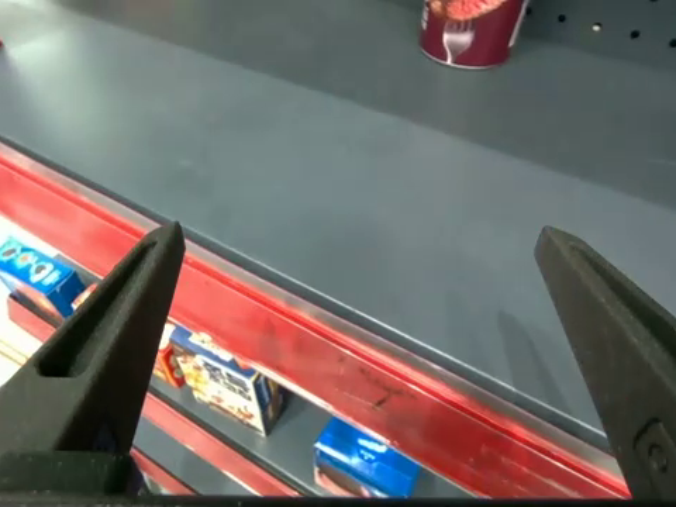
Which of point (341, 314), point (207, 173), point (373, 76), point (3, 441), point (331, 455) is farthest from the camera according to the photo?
point (331, 455)

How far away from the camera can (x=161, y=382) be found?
1.816 feet

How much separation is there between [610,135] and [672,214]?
7.0 centimetres

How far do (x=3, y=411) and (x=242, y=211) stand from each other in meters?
0.155

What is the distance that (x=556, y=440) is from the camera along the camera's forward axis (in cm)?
14.7

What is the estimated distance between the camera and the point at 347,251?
20.2 cm

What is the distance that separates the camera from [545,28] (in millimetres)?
363

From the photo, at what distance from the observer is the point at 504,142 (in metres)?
0.260

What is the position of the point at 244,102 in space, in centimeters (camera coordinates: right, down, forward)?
(-5.8, -9.3, 27.9)

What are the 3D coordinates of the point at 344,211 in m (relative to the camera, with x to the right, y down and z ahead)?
(0.003, -0.020, 0.218)

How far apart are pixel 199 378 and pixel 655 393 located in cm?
44.0

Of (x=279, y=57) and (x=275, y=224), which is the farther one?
(x=279, y=57)

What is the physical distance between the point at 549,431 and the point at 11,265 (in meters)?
0.655

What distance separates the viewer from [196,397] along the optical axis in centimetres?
53.4

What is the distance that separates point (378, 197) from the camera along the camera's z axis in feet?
0.740

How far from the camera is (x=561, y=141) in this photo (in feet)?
0.862

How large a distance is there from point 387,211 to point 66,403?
0.554 feet

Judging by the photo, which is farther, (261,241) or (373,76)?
(373,76)

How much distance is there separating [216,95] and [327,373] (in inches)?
7.55

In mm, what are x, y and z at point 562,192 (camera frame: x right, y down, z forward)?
(113, -31, 232)

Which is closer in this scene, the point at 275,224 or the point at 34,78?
the point at 275,224

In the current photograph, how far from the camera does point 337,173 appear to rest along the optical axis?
0.779ft

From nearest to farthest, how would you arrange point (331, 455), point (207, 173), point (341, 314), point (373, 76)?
point (341, 314) → point (207, 173) → point (373, 76) → point (331, 455)
